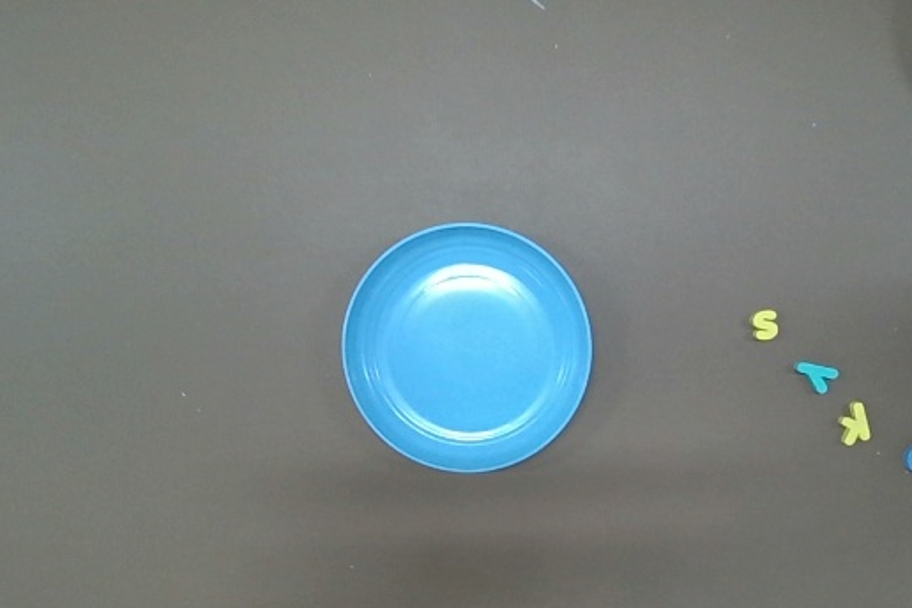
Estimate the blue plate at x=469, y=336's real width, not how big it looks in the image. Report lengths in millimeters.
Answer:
About 196 mm, judging by the image.
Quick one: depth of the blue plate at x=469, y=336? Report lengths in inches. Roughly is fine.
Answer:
22 in or so.
